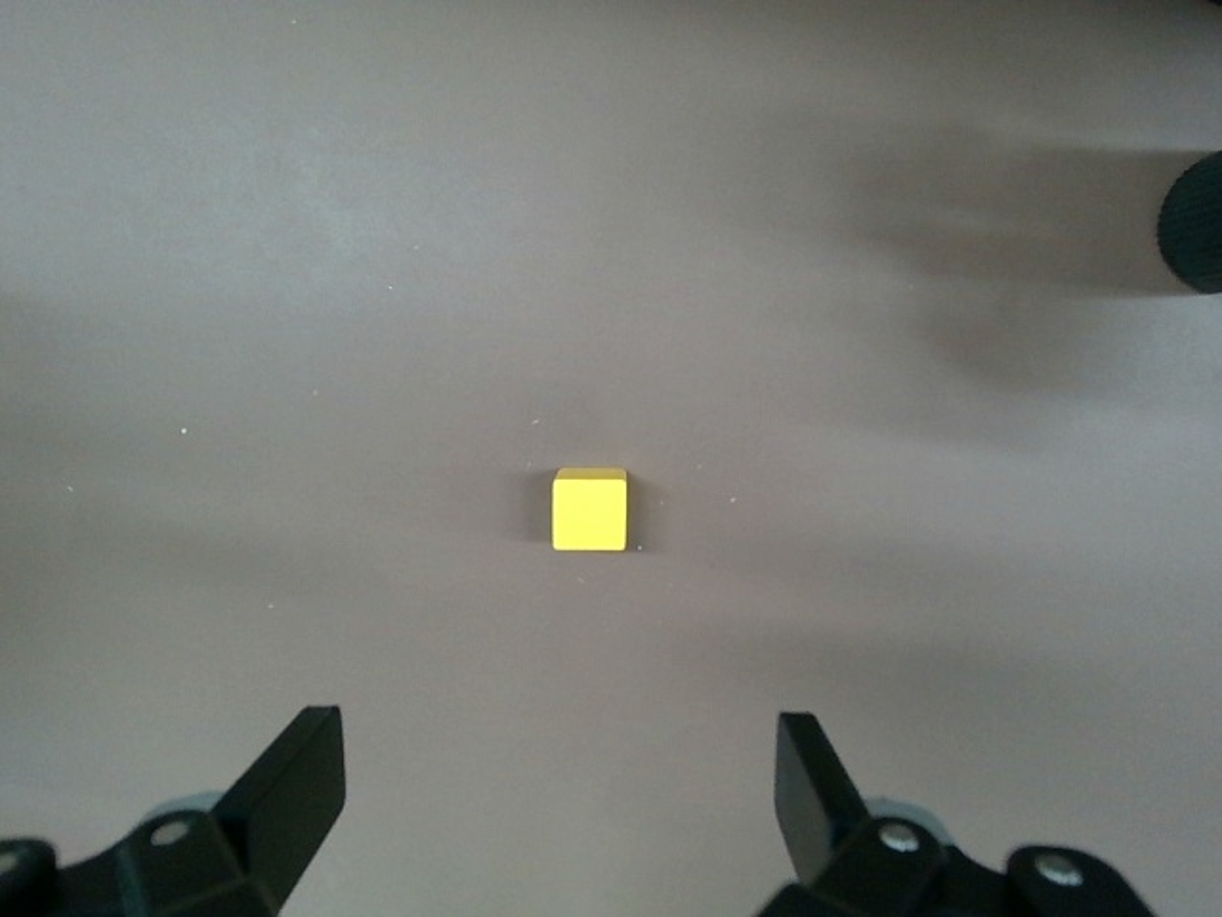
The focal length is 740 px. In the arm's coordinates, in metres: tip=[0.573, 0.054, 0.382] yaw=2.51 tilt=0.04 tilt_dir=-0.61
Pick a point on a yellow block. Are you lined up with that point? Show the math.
Yellow block: at (587, 495)
Where the gripper would land: (614, 490)
Gap right in the image ≈ -0.019 m
Gap up in the image ≈ -0.003 m
Image right, in the arm's axes = (cos(yaw), sin(yaw)) = (cos(2.51), sin(2.51)) = (-0.807, 0.590)
Image up, in the arm's axes = (-sin(yaw), cos(yaw)) = (-0.590, -0.807)
Move = gap right × image right + gap up × image up = -0.019 × (-0.807, 0.590) + (-0.003) × (-0.590, -0.807) = (0.017, -0.009) m
Target = tip + move = (0.573, 0.054) + (0.017, -0.009) = (0.590, 0.045) m
Length of the move = √(0.017² + (-0.009)²) = 0.019 m
Lined up (within 0.02 m)? 0.019 < 0.02, so yes
